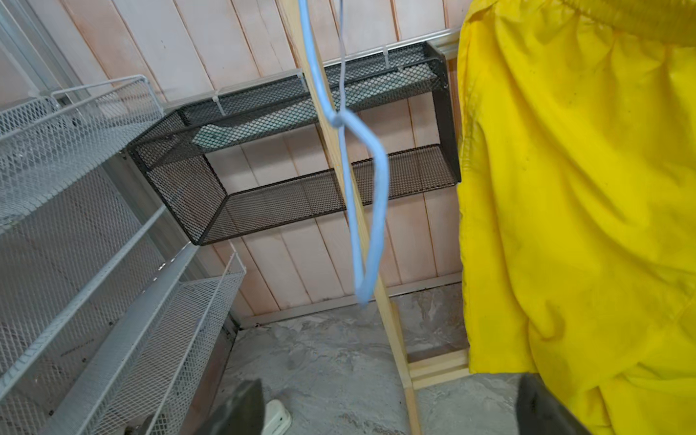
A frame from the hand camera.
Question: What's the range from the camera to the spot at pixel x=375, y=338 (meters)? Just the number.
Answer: 0.543

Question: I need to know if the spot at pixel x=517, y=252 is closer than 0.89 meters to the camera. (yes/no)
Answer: yes

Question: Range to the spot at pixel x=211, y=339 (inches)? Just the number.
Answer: 18.0

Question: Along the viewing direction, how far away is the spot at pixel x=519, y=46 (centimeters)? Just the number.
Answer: 28.6

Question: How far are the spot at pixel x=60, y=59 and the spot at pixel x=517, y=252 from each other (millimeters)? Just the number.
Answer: 582

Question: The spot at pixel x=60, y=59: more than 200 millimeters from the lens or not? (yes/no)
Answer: yes

